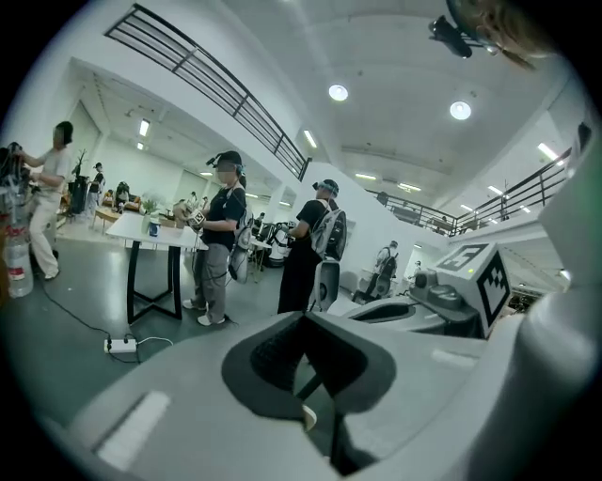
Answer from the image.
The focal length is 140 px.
Along the viewing direction, how far away is the spot at [282, 191]?
[a] 6.4 m
[b] 4.0 m
Answer: b
What's the straight distance from the spot at [269, 153] over to the spot at [282, 191]?
[a] 0.8 m
[b] 1.1 m
Answer: b
In terms of distance to the camera, which is greater: the spot at [393, 140] or the spot at [283, 228]?
[a] the spot at [283, 228]
[b] the spot at [393, 140]
Answer: b
Estimate how far the spot at [355, 240] lies from the spot at [283, 228] in the physical scene.
[a] 1.0 m
[b] 6.3 m
[c] 1.9 m
[d] 3.4 m
Answer: c
I'm wondering how far the spot at [382, 243] is from the spot at [393, 140].
[a] 18.2 m
[b] 1.9 m
[c] 8.5 m
[d] 4.0 m
Answer: d
Could you check if the spot at [281, 166] is closer to the camera than 9 m?
[a] No
[b] Yes
Answer: b
Depth of the spot at [355, 240] from the viewer?
[a] 3.6 m
[b] 6.8 m
Answer: a
Can you tell how far the spot at [269, 153] is from the camera?
[a] 15.0 m
[b] 1.4 m
[c] 3.1 m
[d] 6.8 m
Answer: c
